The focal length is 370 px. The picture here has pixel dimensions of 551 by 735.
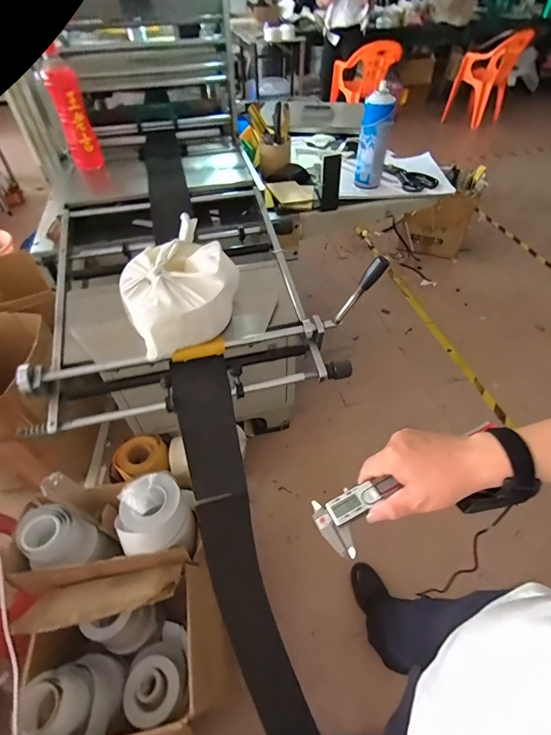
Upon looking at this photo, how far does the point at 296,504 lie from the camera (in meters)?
1.33

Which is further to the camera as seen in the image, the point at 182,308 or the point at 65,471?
the point at 65,471

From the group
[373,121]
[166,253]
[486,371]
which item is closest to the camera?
[166,253]

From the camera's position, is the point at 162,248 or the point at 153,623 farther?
the point at 153,623

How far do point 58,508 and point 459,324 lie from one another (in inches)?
79.51

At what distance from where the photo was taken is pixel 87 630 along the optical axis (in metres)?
0.85

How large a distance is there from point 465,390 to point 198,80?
1.48 meters

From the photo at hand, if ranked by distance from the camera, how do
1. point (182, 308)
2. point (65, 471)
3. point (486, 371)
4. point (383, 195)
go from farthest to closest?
point (486, 371) > point (65, 471) > point (383, 195) > point (182, 308)

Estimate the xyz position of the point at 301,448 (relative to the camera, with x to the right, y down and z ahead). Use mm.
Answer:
(105, 327, 1493)

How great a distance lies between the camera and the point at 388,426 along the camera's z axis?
1586 millimetres

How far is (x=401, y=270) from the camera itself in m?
2.24

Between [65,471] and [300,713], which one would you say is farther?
[65,471]

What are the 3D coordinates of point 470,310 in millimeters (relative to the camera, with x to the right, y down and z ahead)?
(1081, -314, 2060)

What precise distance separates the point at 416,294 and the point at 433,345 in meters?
0.43

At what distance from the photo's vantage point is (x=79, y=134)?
808 millimetres

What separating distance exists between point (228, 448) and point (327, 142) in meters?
0.99

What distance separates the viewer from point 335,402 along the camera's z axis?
1638 millimetres

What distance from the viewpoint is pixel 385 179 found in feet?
3.04

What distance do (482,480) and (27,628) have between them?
97.3 centimetres

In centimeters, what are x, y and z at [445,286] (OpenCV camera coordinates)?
(99.4, -47.5, 216.6)

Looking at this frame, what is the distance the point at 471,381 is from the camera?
1679 mm

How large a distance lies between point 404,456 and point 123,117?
1.34 meters

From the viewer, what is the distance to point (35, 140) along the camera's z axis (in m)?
1.01
